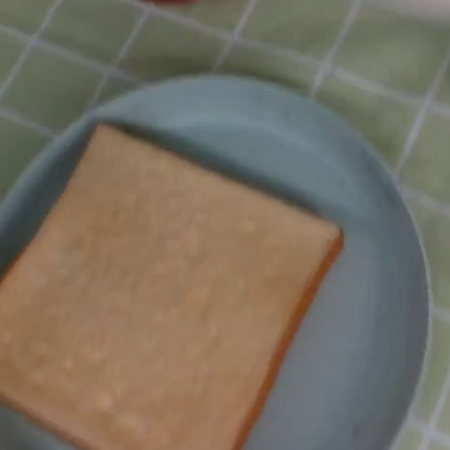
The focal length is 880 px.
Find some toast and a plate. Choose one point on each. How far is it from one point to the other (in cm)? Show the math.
Toast: pixel (125, 341), depth ≈ 32.7 cm
Plate: pixel (236, 123), depth ≈ 39.1 cm
Gap in the image plane ≈ 9.4 cm
Depth gap = 39.1 - 32.7 = 6.4 cm
Distance = √(gap in the image plane² + depth gap²) = √(9.4² + 6.4²) = 11.4 cm
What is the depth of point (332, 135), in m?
0.370
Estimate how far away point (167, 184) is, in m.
0.351
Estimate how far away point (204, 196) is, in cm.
34.6
